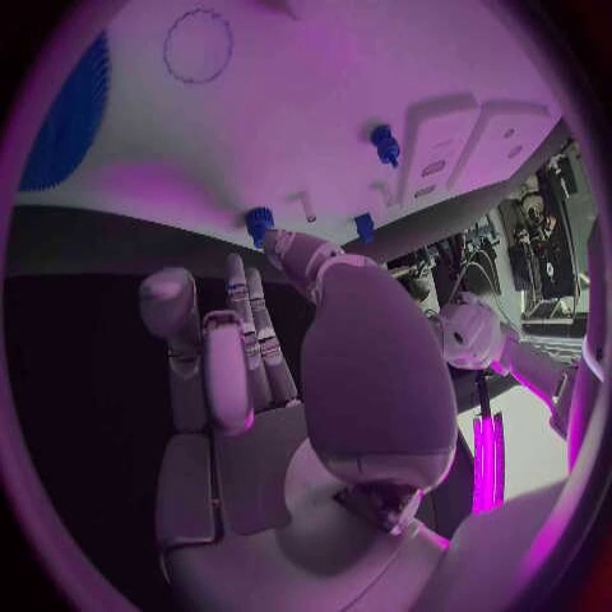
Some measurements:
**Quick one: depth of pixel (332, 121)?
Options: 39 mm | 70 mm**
70 mm

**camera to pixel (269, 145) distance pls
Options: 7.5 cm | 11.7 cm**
7.5 cm

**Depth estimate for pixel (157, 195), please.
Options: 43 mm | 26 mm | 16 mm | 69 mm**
69 mm

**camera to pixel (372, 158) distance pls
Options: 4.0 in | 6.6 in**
4.0 in

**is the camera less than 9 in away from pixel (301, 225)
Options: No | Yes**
Yes

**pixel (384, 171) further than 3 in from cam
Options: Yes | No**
Yes

